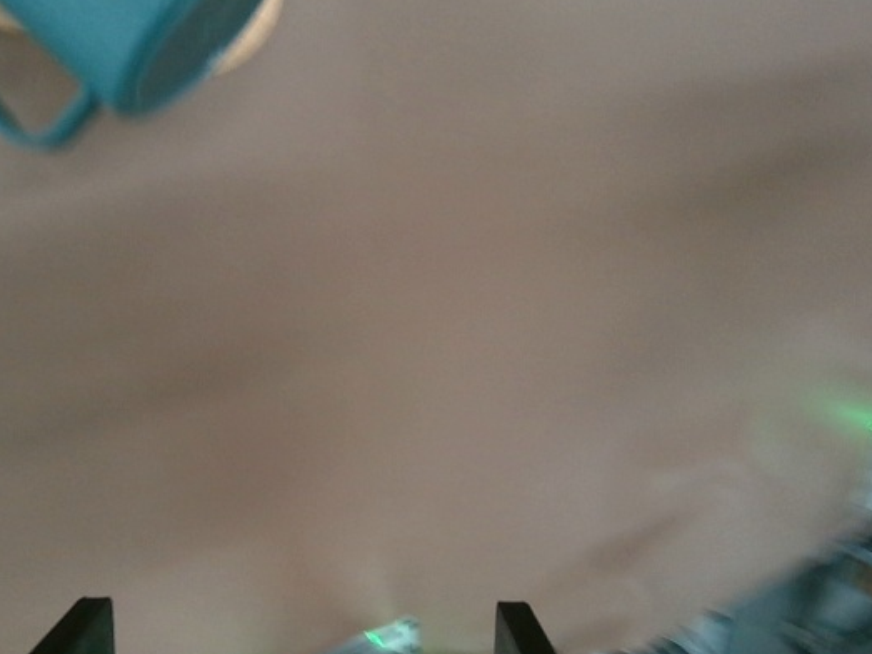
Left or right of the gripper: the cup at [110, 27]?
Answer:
left
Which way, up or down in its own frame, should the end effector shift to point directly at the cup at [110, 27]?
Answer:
Shift up.
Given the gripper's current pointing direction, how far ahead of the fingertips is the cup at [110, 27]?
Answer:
0.095 meters more.
